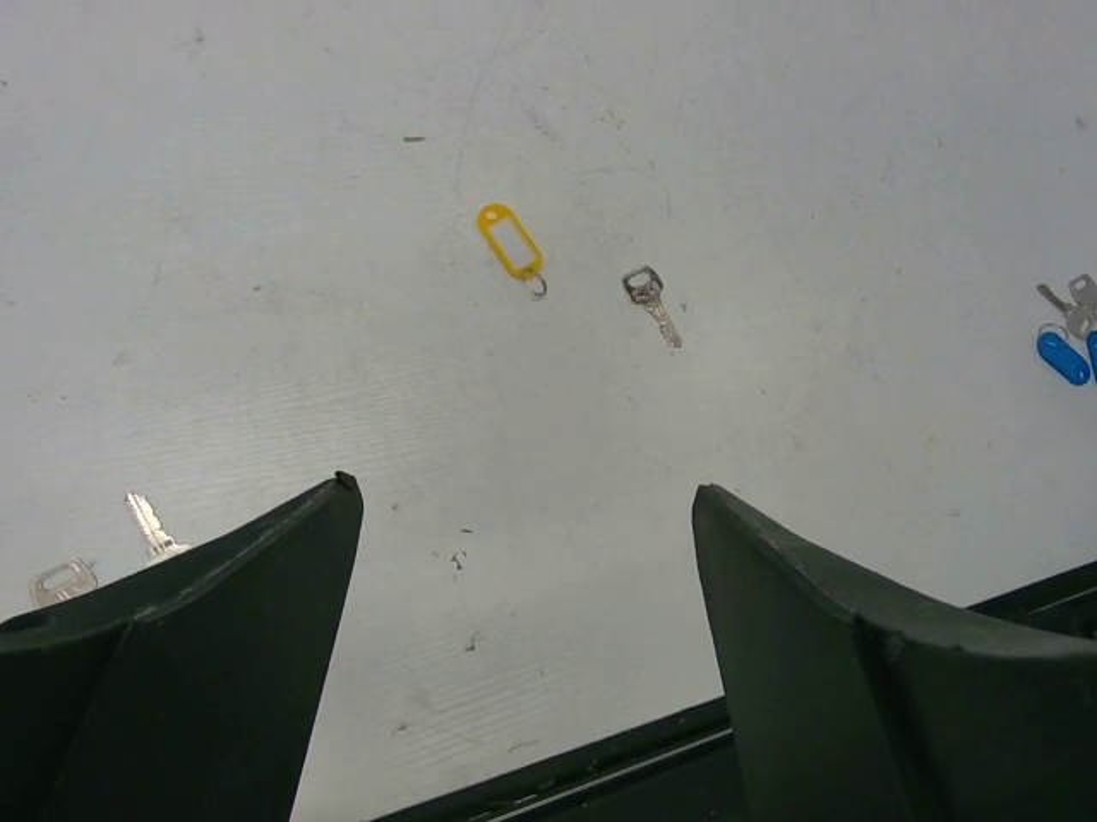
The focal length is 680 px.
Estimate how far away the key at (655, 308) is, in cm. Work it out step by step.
Physical size: about 5.1 cm
Opposite edges: (636, 269), (674, 346)
Size in the image = sqrt((674 - 636)^2 + (346 - 269)^2) = 86 px
Depth = focal length * physical size / size in the image = 680 * 5.1 / 86 = 40.3 cm
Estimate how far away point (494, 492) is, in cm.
35.8
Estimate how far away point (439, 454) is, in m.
0.35
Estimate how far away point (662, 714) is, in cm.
35.9
